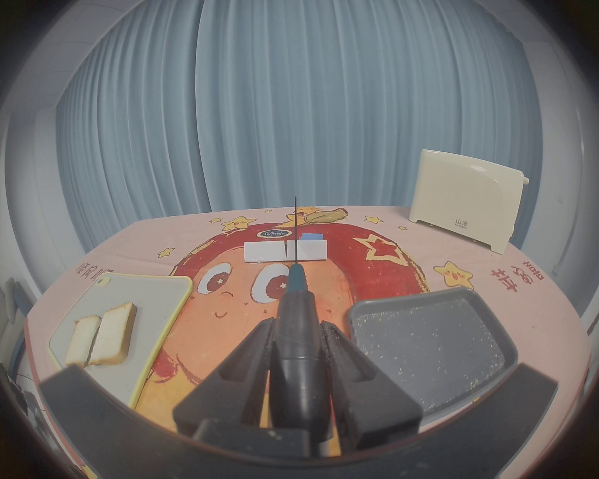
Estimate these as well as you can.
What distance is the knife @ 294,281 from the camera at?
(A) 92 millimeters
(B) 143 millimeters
(A)
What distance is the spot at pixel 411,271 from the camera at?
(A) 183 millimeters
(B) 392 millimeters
(A)
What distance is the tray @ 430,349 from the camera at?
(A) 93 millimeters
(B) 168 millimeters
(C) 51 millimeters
(A)
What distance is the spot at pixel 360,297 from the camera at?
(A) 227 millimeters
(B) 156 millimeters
(B)
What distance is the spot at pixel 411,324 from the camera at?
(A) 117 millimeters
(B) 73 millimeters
(A)
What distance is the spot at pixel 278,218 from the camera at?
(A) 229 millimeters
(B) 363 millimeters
(B)
